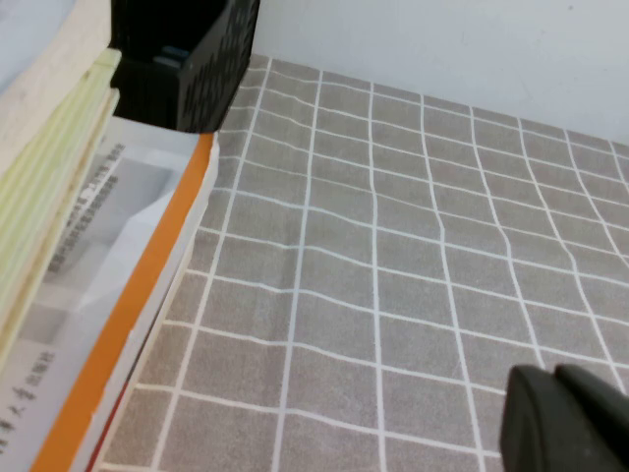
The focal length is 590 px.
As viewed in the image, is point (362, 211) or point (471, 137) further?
point (471, 137)

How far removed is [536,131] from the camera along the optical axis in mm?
602

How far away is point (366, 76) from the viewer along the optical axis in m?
0.585

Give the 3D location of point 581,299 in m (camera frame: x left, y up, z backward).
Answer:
(-0.184, -0.032, -0.402)

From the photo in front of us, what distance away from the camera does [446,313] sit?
14.07 inches

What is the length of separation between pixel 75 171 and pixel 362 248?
221 millimetres

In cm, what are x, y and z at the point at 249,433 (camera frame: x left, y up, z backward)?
(2.7, -8.1, -26.3)

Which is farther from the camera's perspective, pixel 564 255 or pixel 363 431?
pixel 564 255

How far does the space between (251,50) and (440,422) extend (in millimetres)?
379

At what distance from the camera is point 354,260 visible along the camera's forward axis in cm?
37.4

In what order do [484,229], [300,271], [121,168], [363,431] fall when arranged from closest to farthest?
[121,168] < [363,431] < [300,271] < [484,229]

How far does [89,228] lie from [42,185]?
0.089 feet

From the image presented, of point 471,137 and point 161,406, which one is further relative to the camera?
point 471,137

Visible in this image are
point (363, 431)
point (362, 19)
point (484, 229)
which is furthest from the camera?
point (362, 19)

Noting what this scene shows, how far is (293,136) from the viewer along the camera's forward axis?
18.64 inches

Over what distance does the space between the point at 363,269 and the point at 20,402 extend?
245mm

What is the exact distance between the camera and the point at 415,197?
1.478 ft

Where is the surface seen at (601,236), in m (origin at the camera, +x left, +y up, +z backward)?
(-0.233, 0.012, -0.473)

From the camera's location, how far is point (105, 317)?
175 mm

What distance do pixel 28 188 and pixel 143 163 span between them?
0.064 m

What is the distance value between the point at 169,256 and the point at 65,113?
6.2cm

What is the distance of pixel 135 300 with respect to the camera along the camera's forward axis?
0.182 meters

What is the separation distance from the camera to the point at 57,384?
0.155 meters
